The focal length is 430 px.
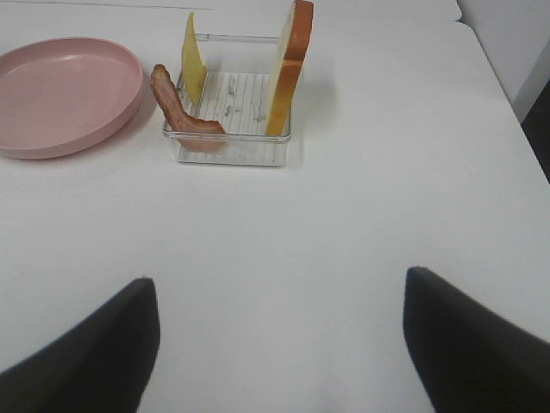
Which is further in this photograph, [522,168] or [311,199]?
[522,168]

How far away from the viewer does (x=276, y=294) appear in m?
0.381

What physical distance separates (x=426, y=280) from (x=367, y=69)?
529 mm

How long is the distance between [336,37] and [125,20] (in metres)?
0.320

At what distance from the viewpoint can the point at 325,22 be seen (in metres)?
0.657

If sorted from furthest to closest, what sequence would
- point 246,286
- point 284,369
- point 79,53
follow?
1. point 79,53
2. point 246,286
3. point 284,369

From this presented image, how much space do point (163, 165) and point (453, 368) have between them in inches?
16.51

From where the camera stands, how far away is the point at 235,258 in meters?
0.403

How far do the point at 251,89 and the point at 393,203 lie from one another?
0.242 meters

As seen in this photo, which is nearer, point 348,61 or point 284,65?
point 284,65

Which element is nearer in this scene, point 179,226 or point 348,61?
point 179,226

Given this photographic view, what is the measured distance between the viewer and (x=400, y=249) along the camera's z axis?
0.412 meters

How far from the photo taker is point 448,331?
3.78 inches

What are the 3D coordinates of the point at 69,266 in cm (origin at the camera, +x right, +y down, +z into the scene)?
(-18.6, 5.4, 39.6)

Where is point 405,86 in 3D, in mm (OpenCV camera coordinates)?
(172, -158, 566)

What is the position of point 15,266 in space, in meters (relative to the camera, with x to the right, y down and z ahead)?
(-0.234, 0.054, 0.395)

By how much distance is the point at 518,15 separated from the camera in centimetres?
53.5

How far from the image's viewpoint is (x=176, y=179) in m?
0.462

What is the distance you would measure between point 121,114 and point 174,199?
12.3 cm

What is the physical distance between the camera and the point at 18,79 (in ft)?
1.792

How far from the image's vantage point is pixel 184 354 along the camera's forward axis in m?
0.349

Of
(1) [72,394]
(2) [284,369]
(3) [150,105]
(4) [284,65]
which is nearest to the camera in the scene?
(1) [72,394]

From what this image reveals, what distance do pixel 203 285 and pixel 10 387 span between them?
31.9 cm
